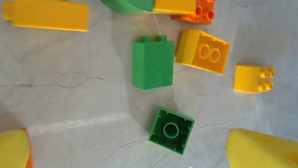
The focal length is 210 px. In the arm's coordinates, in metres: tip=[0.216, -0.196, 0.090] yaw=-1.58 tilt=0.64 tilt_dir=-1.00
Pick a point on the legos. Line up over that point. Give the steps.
Legos: at (153, 64)
Going straight down, the gripper lands at: (73, 99)
Error right in the image ≈ 0.061 m
Error up in the image ≈ 0.024 m
Image right, in the arm's axes = (cos(yaw), sin(yaw)) = (cos(-1.58), sin(-1.58)) = (-0.009, -1.000)
Image up, in the arm's axes = (-sin(yaw), cos(yaw)) = (1.000, -0.009)
Move = error right × image right + error up × image up = 0.061 × (-0.009, -1.000) + 0.024 × (1.000, -0.009) = (0.023, -0.061) m
Goal = tip + move = (0.216, -0.196) + (0.023, -0.061) = (0.239, -0.257) m
Length of the move = √(0.023² + (-0.061)²) = 0.065 m
Lined up before moving (within 0.02 m)? 0.065 ≥ 0.02, so no
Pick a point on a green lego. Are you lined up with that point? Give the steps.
Green lego: at (170, 131)
Going straight down, the gripper lands at: (73, 99)
Error right in the image ≈ 0.080 m
Error up in the image ≈ -0.037 m
Image right, in the arm's axes = (cos(yaw), sin(yaw)) = (cos(-1.58), sin(-1.58)) = (-0.009, -1.000)
Image up, in the arm's axes = (-sin(yaw), cos(yaw)) = (1.000, -0.009)
Move = error right × image right + error up × image up = 0.080 × (-0.009, -1.000) + (-0.037) × (1.000, -0.009) = (-0.038, -0.080) m
Goal = tip + move = (0.216, -0.196) + (-0.038, -0.080) = (0.178, -0.276) m
Length of the move = √((-0.038)² + (-0.080)²) = 0.089 m
Lined up (within 0.02 m)? 0.089 ≥ 0.02, so no
